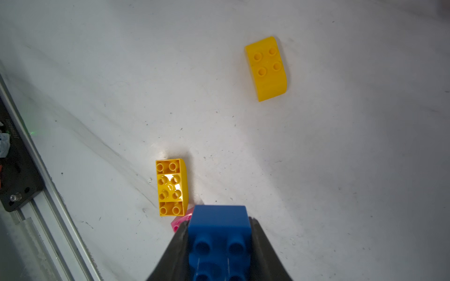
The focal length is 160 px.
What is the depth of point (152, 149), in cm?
21.1
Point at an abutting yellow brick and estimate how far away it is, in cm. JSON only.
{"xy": [263, 52], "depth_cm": 17.2}
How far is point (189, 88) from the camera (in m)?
0.203
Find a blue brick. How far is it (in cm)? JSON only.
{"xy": [219, 229], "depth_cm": 7.6}
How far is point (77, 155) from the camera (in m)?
0.228
